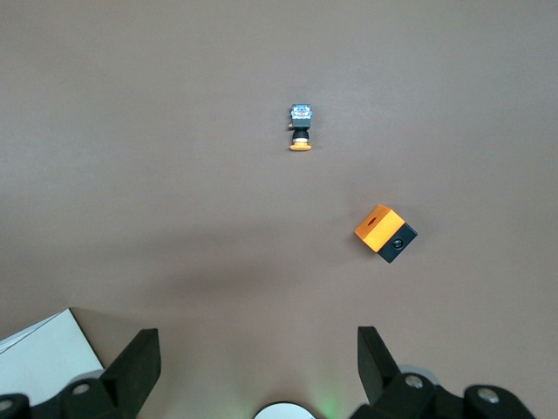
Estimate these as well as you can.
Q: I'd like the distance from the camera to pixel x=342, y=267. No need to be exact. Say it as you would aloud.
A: Sixty-six centimetres
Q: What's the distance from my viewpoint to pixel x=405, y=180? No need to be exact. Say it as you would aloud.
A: Sixty-three centimetres
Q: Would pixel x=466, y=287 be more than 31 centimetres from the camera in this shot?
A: Yes
